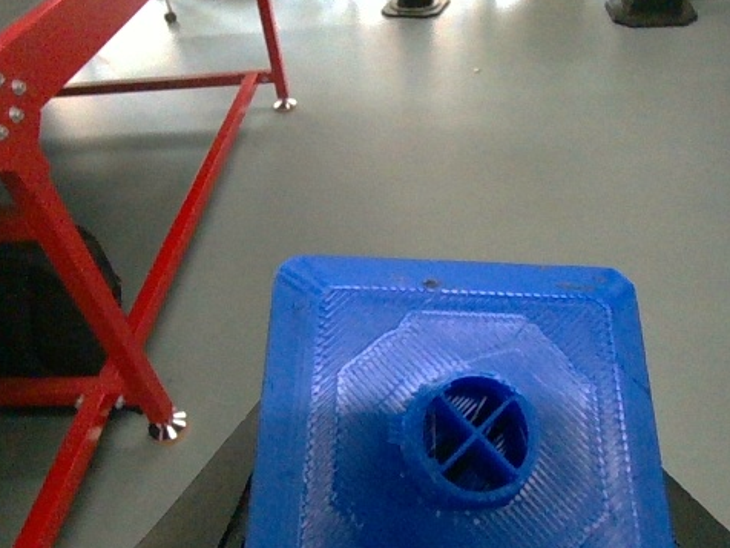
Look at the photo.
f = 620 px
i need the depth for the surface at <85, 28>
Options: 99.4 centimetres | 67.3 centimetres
99.4 centimetres

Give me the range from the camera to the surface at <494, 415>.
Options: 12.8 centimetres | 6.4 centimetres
6.4 centimetres

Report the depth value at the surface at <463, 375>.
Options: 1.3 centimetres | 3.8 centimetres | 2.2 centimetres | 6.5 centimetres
6.5 centimetres

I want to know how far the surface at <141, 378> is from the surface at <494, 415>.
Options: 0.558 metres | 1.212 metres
1.212 metres

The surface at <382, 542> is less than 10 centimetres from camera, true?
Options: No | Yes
Yes

